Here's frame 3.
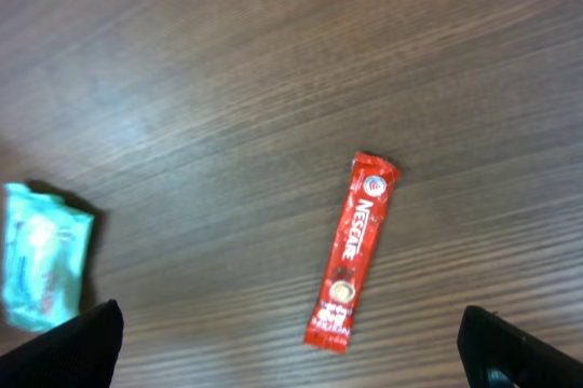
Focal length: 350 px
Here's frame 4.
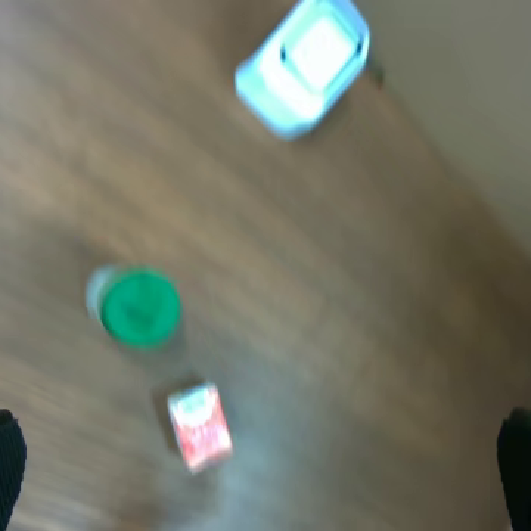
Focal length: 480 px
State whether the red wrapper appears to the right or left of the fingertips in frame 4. left
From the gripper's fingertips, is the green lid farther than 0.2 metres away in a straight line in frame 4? yep
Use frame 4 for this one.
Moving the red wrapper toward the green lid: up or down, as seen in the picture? up
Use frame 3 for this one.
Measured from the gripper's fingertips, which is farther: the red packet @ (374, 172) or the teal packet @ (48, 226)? the teal packet
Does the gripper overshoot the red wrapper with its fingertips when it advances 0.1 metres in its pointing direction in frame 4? nope
